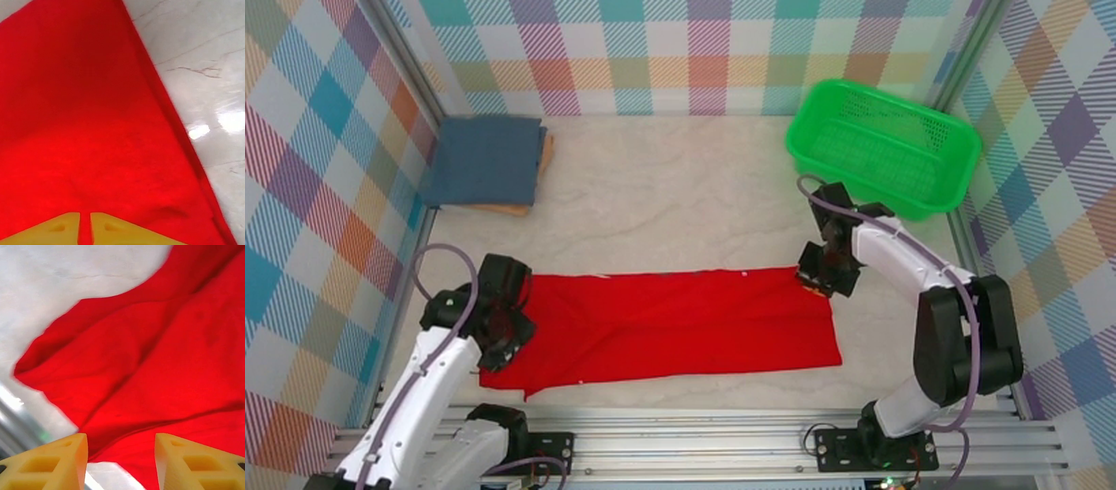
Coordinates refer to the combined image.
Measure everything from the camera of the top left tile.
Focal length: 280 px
the flat cloth seen at (34,114)–the spot at pixel (180,56) distance:
70 mm
the spot at pixel (180,56) distance from viewpoint:
121 mm
range to the flat cloth seen at (34,114):
128 mm
depth of the spot at pixel (135,184):
144 mm
depth of the spot at pixel (204,67):
123 mm
